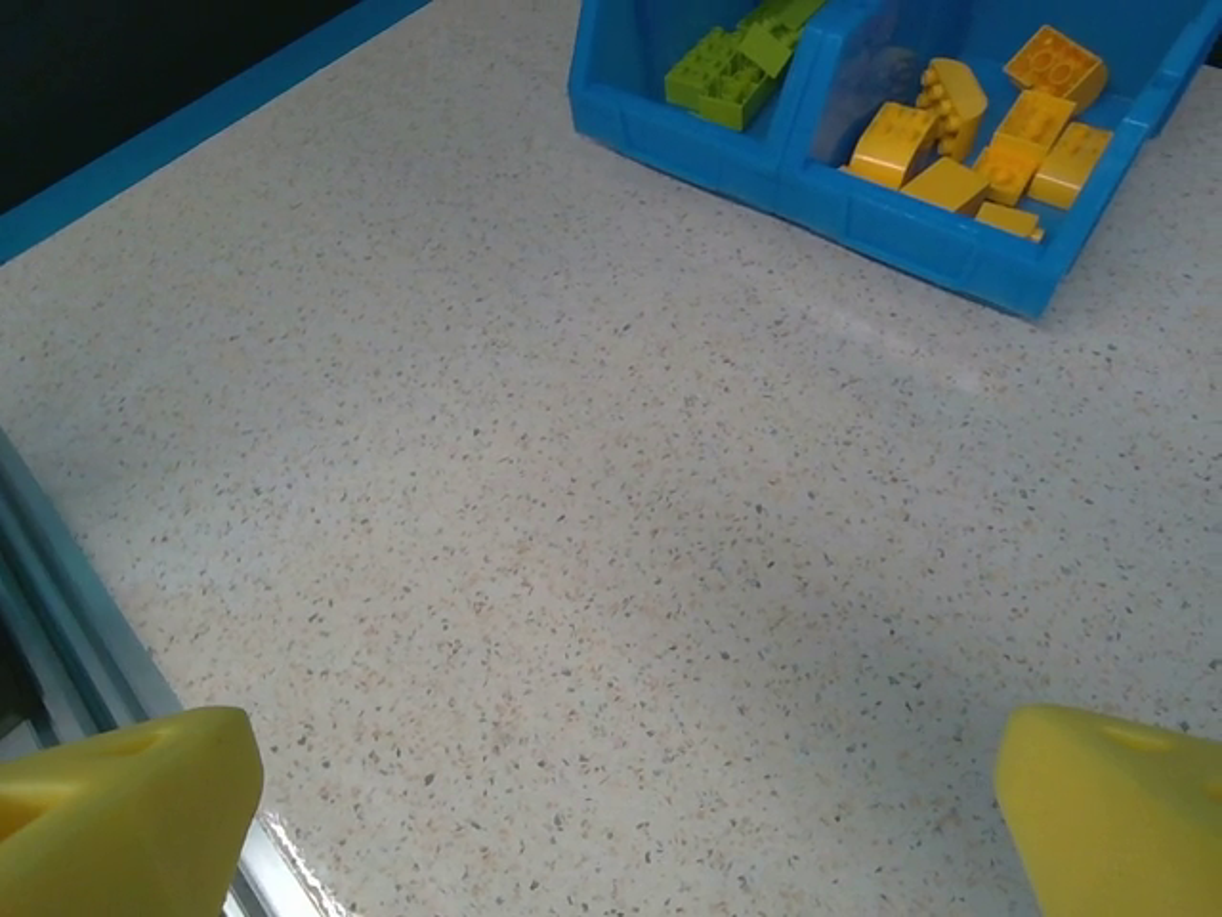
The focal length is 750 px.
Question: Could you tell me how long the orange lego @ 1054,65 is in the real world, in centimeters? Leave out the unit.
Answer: 5.5

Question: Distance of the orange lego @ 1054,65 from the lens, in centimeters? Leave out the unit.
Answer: 45.9

